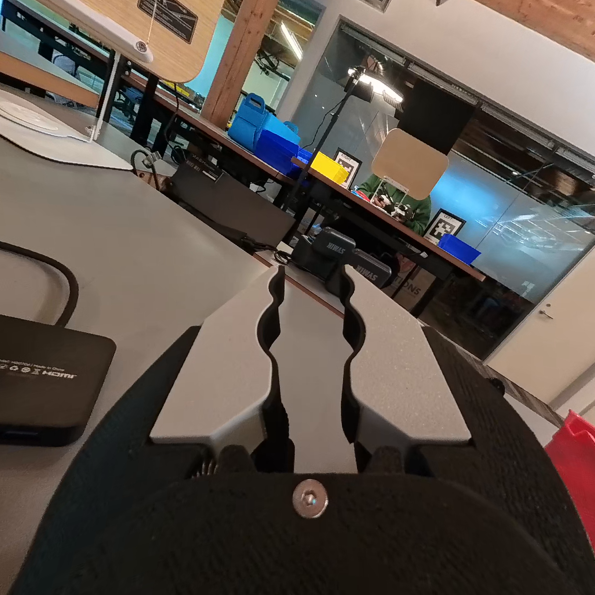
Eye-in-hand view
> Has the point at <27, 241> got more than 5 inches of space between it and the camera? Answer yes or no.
Yes
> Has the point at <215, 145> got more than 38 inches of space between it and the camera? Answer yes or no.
Yes
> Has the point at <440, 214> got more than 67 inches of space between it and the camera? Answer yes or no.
Yes
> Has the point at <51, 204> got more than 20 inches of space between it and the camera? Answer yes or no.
No
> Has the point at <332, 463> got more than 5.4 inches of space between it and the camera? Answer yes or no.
Yes
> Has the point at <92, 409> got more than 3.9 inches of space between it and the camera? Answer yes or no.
Yes
